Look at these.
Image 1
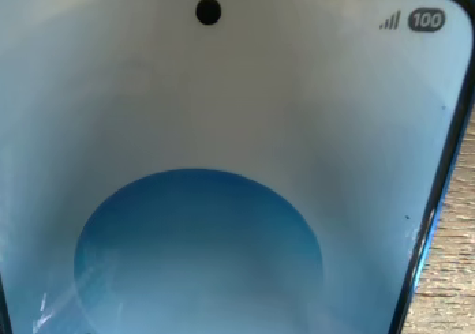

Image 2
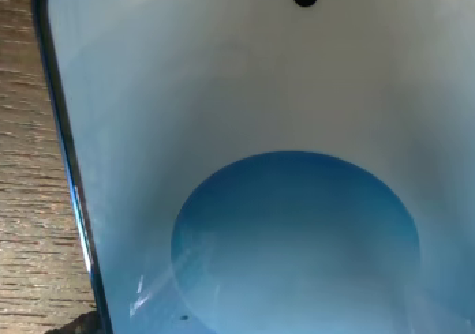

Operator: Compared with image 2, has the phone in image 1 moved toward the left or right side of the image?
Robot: left
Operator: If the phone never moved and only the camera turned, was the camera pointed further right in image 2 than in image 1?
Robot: no
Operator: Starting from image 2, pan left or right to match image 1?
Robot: right
